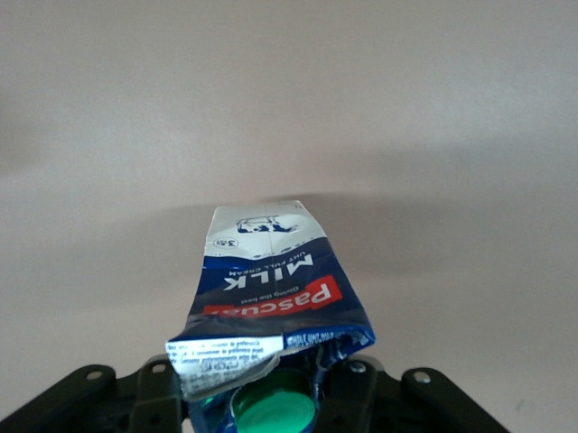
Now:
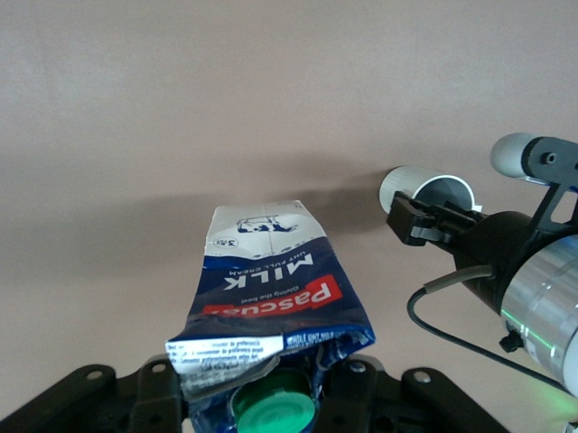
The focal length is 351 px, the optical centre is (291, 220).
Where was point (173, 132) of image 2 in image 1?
[419, 236]
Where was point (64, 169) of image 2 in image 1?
hidden
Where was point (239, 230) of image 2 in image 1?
moved
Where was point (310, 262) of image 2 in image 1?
moved
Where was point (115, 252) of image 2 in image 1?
hidden
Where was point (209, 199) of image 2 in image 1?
[447, 299]
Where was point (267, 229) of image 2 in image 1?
moved
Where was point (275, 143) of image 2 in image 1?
[516, 239]
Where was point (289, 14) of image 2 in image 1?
[538, 113]
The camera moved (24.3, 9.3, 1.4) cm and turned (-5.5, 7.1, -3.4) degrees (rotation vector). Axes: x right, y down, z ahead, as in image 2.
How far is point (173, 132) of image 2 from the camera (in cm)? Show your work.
In image 1: (419, 236)
Lens distortion: small
Corrected for the turn = (419, 236) rotated by (5.5, -7.1, 3.4) degrees = (371, 208)
Disparity in x = 371 - 173 = 198 px
Pixels from centre = 371 - 291 = 80 px
Depth = (focal length * move right - pixels from centre * move ahead) / disparity = (351 * 24.3 - 80 * 1.4) / 198 = (8529.3 - 112) / 198 = 8417.3 / 198 = 42.5 cm
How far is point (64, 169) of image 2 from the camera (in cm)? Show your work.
In image 1: hidden, so can't triangulate
Depth by eye ≈ 41.6 cm
